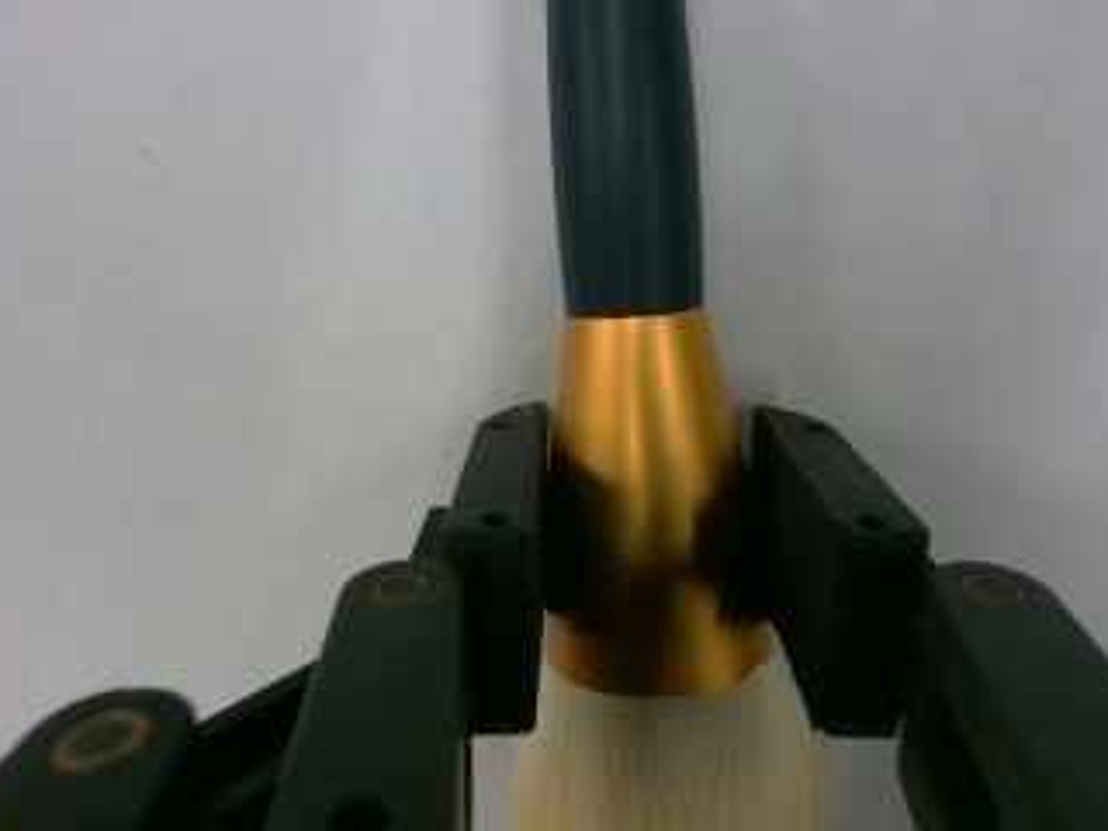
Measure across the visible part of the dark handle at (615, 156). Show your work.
Actual size ≈ 1.6 cm
Endpoints: (552, 160), (697, 153)
Size in pixels = √((697 - 552)² + (160 - 153)²) = 145 px
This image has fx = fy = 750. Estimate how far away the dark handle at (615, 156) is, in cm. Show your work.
Depth = focal length × actual size / size in pixels = 750 × 1.6 / 145 = 8.3 cm
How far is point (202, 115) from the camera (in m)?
0.094
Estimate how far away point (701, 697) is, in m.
0.082
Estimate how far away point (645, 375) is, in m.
0.079
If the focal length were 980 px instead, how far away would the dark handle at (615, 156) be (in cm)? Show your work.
Depth = focal length × actual size / size in pixels = 980 × 1.6 / 145 = 10.8 cm
